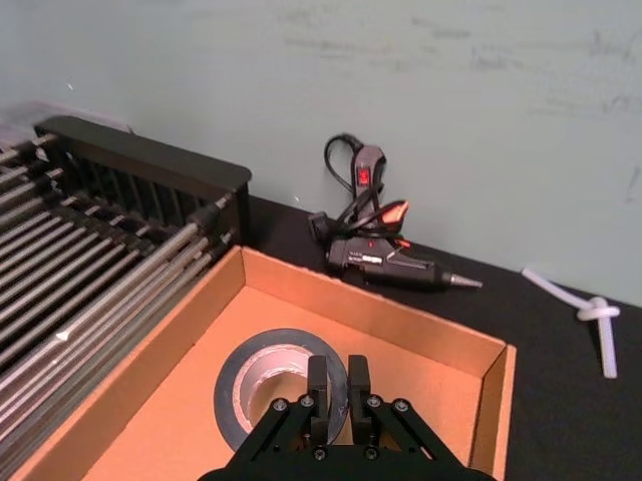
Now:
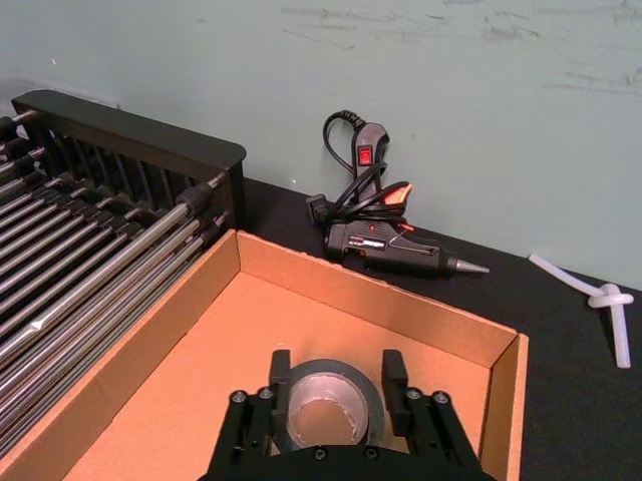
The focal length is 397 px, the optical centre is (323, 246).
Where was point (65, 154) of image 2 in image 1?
[81, 175]
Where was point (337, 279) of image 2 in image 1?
[336, 293]
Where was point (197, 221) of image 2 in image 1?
[205, 239]
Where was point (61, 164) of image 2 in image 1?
[77, 184]
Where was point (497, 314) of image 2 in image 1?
[489, 326]
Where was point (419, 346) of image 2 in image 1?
[414, 356]
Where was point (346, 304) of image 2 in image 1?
[345, 316]
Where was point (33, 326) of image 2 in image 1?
[58, 337]
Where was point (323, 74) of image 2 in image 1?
[323, 100]
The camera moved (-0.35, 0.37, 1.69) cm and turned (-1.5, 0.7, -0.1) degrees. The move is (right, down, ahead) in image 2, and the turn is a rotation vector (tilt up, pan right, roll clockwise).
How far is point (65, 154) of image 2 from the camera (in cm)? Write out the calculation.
In image 1: (81, 175)
Lens distortion: small
With the camera's turn undone = (81, 175) rotated by (1.5, -0.7, 0.1) degrees = (73, 163)
Disparity in y = 163 - 154 = 9 px, too small to triangulate
Depth ≈ 33.3 cm
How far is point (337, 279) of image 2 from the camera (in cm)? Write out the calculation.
In image 1: (336, 293)
Lens distortion: small
With the camera's turn undone = (336, 293) rotated by (1.5, -0.7, 0.1) degrees = (331, 282)
Disparity in x = 331 - 337 = -6 px, too small to triangulate
Depth ≈ 26.3 cm
